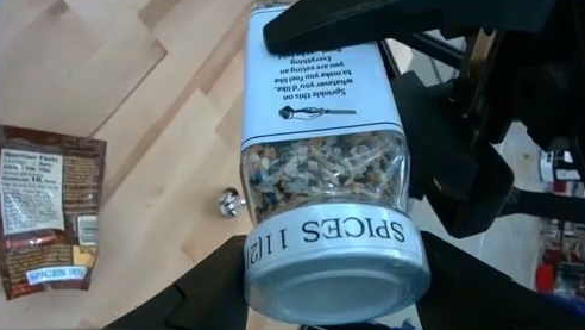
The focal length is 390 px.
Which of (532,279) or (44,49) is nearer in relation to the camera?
(44,49)

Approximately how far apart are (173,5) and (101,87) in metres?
0.12

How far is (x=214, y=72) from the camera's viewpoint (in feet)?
1.38

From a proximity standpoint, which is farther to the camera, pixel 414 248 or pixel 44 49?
pixel 44 49

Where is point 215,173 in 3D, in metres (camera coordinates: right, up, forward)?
(-0.083, -0.009, 0.419)

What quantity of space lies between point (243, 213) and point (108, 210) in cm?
15.6

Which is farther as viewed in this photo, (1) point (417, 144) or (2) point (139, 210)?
(2) point (139, 210)

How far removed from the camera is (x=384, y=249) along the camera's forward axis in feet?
0.25

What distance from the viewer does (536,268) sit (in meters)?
5.21

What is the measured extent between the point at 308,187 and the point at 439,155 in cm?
8.6

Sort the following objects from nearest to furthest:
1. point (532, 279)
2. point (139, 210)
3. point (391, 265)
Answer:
point (391, 265) < point (139, 210) < point (532, 279)

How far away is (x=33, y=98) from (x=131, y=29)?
0.350 ft

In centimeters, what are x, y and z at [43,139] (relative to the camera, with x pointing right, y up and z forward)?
(-19.1, 1.9, 29.3)

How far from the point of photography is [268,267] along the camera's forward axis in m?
0.08

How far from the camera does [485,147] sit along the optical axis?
17.3 centimetres

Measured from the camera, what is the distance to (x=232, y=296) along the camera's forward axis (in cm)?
8.5

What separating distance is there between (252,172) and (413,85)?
11.3 cm

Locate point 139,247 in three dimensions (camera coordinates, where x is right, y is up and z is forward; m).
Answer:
(-0.140, -0.076, 0.350)

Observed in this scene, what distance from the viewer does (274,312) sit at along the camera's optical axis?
0.301 ft

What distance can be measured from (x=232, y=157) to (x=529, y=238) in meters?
5.75

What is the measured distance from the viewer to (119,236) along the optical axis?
33.6cm

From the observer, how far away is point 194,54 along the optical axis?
1.320 ft

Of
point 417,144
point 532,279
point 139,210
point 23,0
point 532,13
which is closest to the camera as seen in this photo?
point 532,13
